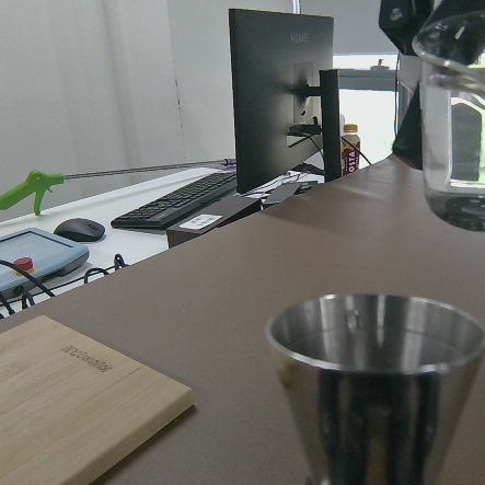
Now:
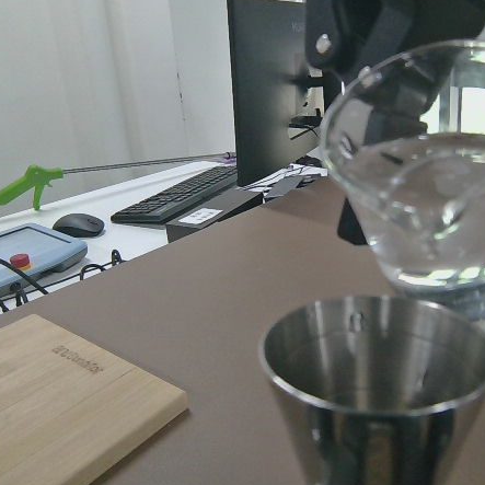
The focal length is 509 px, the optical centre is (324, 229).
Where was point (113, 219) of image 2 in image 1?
[113, 224]
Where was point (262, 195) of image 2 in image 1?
[260, 201]
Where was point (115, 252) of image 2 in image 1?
[118, 256]
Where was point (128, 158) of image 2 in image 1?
[126, 164]
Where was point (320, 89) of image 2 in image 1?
[318, 98]
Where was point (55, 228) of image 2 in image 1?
[56, 232]
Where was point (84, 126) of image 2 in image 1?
[82, 132]
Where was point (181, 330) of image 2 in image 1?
[185, 330]
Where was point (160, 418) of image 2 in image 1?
[168, 413]
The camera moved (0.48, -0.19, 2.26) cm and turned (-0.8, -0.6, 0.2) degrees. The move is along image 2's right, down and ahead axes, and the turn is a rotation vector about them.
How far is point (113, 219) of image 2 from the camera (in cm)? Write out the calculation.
In image 1: (113, 224)
Lens distortion: small
Corrected for the turn = (113, 224) rotated by (0.8, 0.6, -0.2) degrees = (119, 218)
Parallax in x = 119 - 113 = 6 px, too small to triangulate
Depth ≈ 113.9 cm
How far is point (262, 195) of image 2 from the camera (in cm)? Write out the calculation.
In image 1: (260, 201)
Lens distortion: small
Corrected for the turn = (260, 201) rotated by (0.8, 0.6, -0.2) degrees = (265, 194)
Parallax in x = 265 - 262 = 3 px, too small to triangulate
Depth ≈ 111.7 cm
